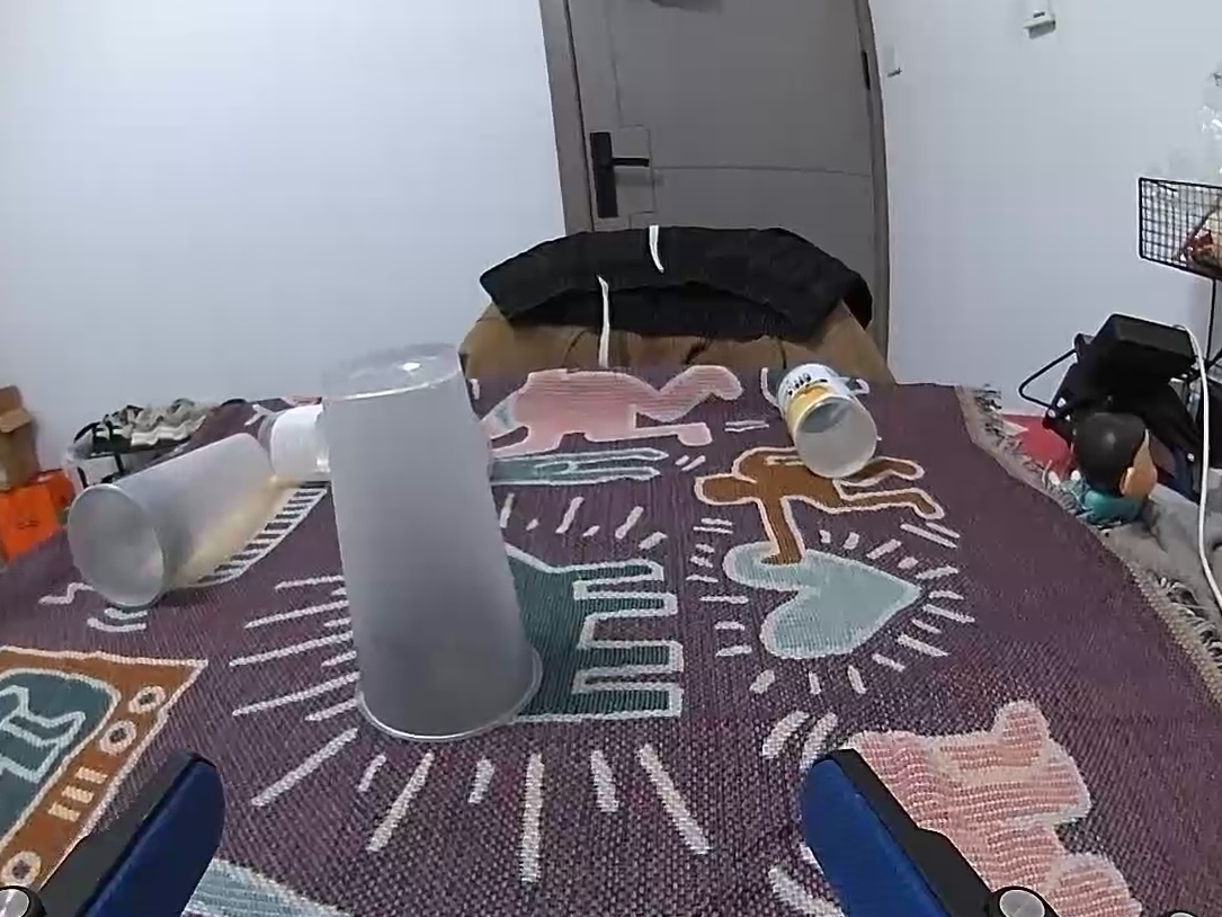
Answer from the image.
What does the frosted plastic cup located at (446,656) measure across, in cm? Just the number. 6.2
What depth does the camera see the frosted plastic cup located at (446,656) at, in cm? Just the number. 27.2
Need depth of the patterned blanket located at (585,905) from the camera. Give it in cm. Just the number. 20.5
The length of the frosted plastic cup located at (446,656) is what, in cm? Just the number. 15.8
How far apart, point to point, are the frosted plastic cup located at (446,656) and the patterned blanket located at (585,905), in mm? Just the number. 111
